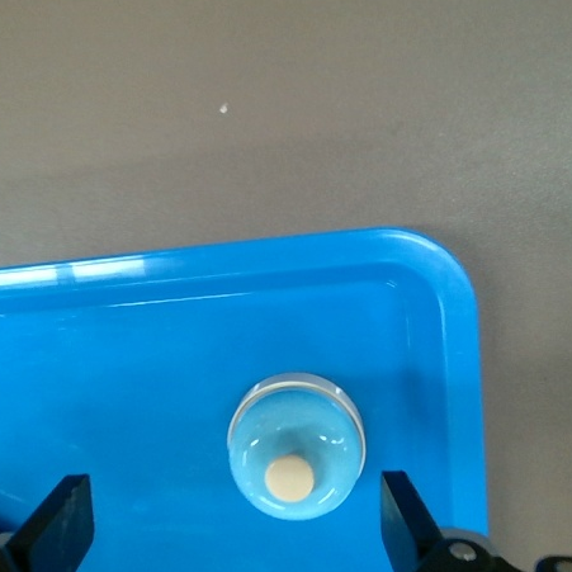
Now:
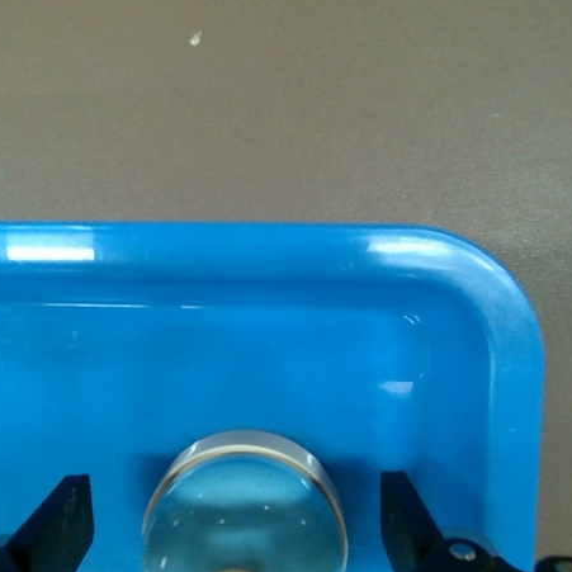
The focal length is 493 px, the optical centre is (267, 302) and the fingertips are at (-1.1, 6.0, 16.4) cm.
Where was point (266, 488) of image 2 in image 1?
[304, 406]
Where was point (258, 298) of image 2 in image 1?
[284, 283]
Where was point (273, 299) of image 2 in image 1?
[295, 283]
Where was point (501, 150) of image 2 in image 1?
[447, 158]
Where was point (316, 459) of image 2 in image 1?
[335, 384]
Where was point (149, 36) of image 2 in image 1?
[191, 110]
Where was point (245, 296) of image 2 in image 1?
[274, 283]
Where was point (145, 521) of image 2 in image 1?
[229, 437]
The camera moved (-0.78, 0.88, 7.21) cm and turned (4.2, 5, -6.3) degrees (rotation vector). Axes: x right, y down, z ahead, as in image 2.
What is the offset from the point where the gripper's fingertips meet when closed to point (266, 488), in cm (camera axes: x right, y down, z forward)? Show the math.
Match in image 1: (304, 406)
Lens distortion: small
With the camera's turn undone = (304, 406) rotated by (-4.2, -5, 6.3) degrees = (247, 445)
Parallax in y = 445 - 488 = -43 px
Pixels from centre = 445 - 302 = 143 px
Depth = (focal length × move down - pixels from centre × move ahead) / parallax = (493 × 0.88 - 143 × 7.21) / (-43) = (433.84 - 1031.03) / (-43) = -597.19 / (-43) = 13.9 cm
Right of the camera = (x - centre x) × depth / focal length = (266 - 267) × 13.9 / 493 = 0.0 cm
Down from the camera = (y - centre y) × depth / focal length = (488 - 302) × 13.9 / 493 = 5.2 cm
Offset = (right, down, depth) - fingertips = (0.0, 5.2, 13.9) - (-1.1, 6.0, 16.4) = (1.1, -0.8, -2.5) cm
Would the fingertips close on that exact spot? yes
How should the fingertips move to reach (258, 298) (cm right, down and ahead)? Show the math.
Match in image 1: (284, 283)
Lens distortion: small
With the camera's turn undone = (284, 283) rotated by (-4.2, -5, 6.3) degrees = (241, 319)
Parallax in y = 319 - 298 = 21 px
Pixels from centre = 319 - 302 = 17 px
Depth = (focal length × move down - pixels from centre × move ahead) / parallax = (493 × 0.88 - 17 × 7.21) / 21 = (433.84 - 122.57) / 21 = 311.27 / 21 = 14.8 cm
Right of the camera = (x - centre x) × depth / focal length = (258 - 267) × 14.8 / 493 = -0.3 cm
Down from the camera = (y - centre y) × depth / focal length = (298 - 302) × 14.8 / 493 = -0.1 cm
Offset = (right, down, depth) - fingertips = (-0.3, -0.1, 14.8) - (-1.1, 6.0, 16.4) = (0.8, -6.1, -1.6) cm
Would the fingertips close on that exact spot? no
